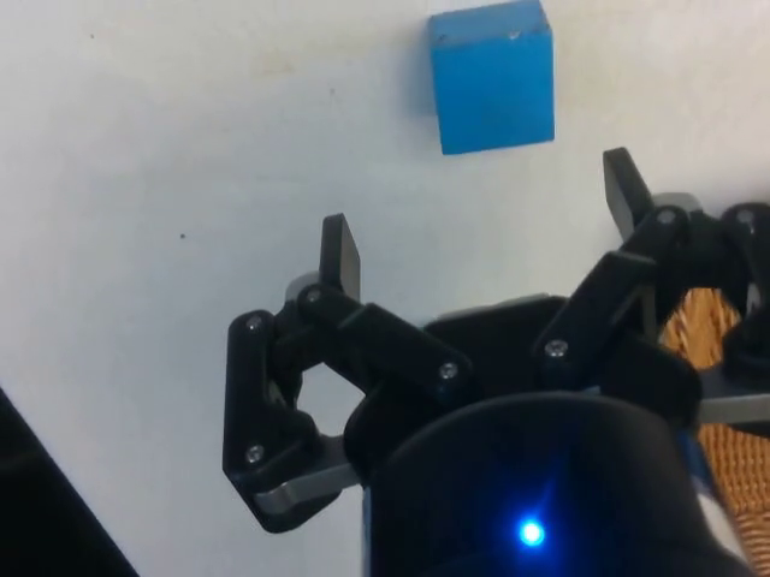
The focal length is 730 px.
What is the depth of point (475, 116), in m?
0.317
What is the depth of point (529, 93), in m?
0.310
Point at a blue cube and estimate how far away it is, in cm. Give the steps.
Location: (493, 75)
Opposite edges: (433, 84), (554, 68)
Size in pixels = √((554 − 433)² + (84 − 68)²) = 122 px
Actual size ≈ 5.0 cm
Distance from the camera = focal length × actual size ÷ size in pixels = 730 × 5.0 ÷ 122 = 29.9 cm
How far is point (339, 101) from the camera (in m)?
0.367
